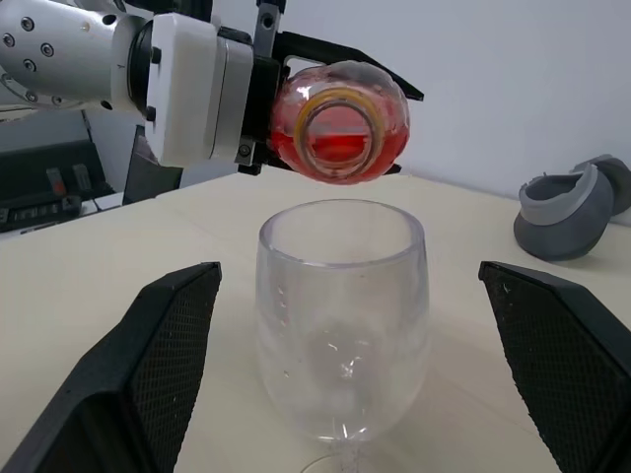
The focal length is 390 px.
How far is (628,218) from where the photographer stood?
1.632 ft

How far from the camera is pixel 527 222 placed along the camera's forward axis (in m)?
0.436

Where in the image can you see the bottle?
[337,137]

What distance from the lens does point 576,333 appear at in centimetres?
6.7

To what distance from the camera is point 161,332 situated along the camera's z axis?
0.217ft

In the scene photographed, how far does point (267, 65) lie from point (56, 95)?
11.8 cm

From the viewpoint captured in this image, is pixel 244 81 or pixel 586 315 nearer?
pixel 586 315

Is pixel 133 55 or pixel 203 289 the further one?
pixel 133 55

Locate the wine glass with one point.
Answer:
(341, 321)

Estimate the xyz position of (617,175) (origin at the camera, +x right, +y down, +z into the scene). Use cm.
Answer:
(35.7, -7.3, 44.4)

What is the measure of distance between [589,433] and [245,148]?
157mm

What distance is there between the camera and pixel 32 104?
0.672 ft

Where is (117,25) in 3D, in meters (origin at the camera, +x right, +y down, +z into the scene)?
(-0.092, -0.101, 0.181)

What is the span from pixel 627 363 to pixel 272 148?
0.156 m

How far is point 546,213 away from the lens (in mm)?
415

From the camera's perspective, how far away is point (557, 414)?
7.1cm

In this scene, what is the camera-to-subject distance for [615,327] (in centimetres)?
6.5

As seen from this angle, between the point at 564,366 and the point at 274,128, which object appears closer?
the point at 564,366

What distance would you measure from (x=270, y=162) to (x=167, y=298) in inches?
4.94
